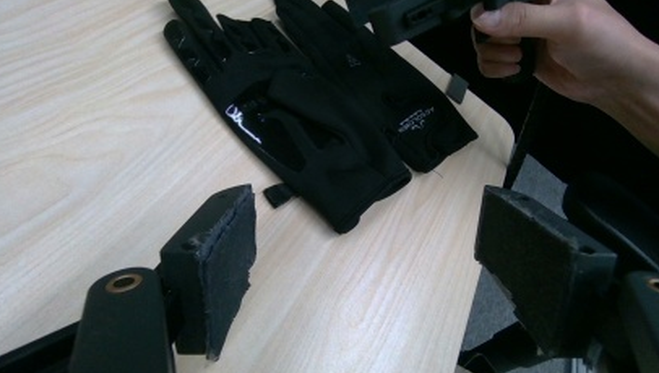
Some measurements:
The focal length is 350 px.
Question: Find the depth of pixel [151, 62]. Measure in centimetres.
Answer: Its depth is about 24 cm.

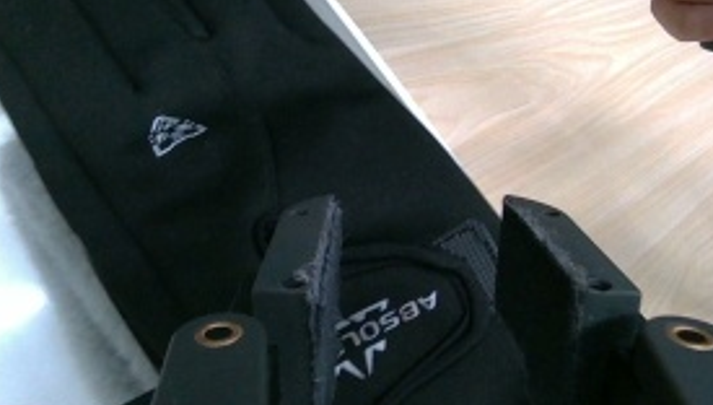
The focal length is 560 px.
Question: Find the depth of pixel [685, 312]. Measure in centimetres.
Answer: Its depth is about 34 cm.

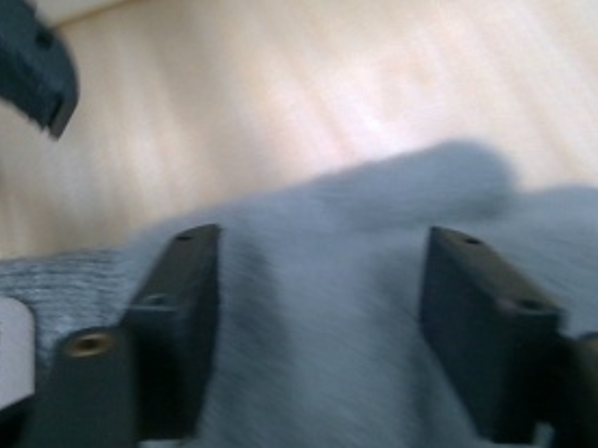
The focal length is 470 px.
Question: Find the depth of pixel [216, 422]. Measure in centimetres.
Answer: Its depth is about 10 cm.

